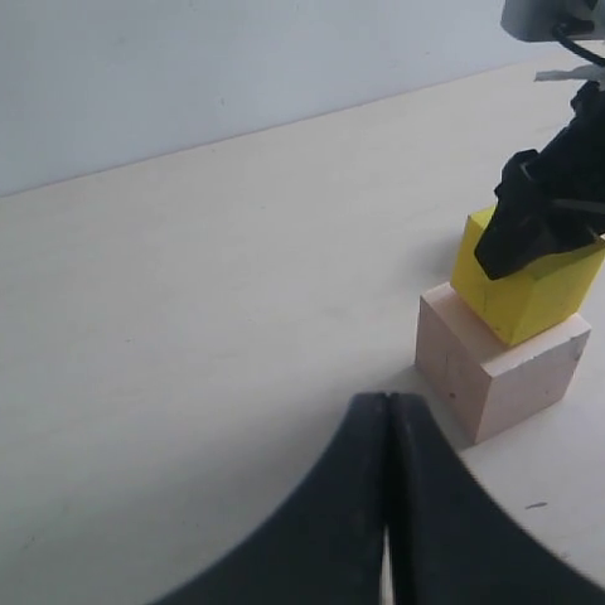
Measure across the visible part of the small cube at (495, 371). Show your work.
Real size ≈ 10.8 cm
Edges: (416, 353), (567, 388)
Size in the image = √((567 − 416)² + (388 − 353)²) = 155 px
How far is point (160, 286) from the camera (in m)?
0.52
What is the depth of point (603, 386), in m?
0.46
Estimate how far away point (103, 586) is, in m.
0.35
